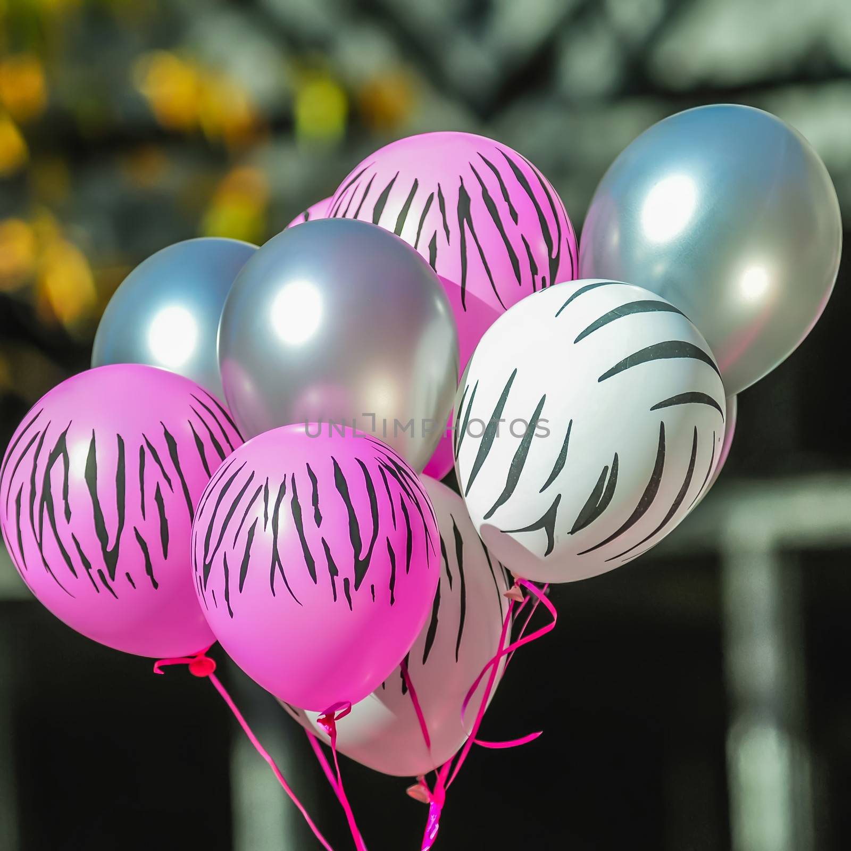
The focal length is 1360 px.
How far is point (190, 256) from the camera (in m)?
1.610
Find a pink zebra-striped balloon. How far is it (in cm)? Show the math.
Location: (315, 561)
Edges: (307, 426), (323, 710)
Size in pixels = √((323 − 307)² + (710 − 426)²) = 284 px
Physical size ≈ 26.5 cm
Depth = focal length × physical size / size in pixels = 1360 × 26.5 / 284 = 126.9 cm
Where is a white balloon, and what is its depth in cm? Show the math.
Location: (585, 428)
Edges: (524, 576), (644, 290)
Size in pixels = √((644 − 524)² + (576 − 290)²) = 310 px
Physical size ≈ 29.5 cm
Depth = focal length × physical size / size in pixels = 1360 × 29.5 / 310 = 129.4 cm
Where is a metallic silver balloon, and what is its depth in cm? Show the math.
Location: (723, 232)
Edges: (641, 135), (807, 332)
Size in pixels = √((807 − 641)² + (332 − 135)²) = 258 px
Physical size ≈ 26.6 cm
Depth = focal length × physical size / size in pixels = 1360 × 26.6 / 258 = 140.2 cm
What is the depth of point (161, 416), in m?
1.375
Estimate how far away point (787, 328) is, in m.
1.438
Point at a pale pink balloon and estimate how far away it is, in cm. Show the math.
Location: (433, 659)
Edges: (385, 772), (482, 544)
Size in pixels = √((482 − 385)² + (772 − 544)²) = 248 px
Physical size ≈ 27.1 cm
Depth = focal length × physical size / size in pixels = 1360 × 27.1 / 248 = 148.6 cm
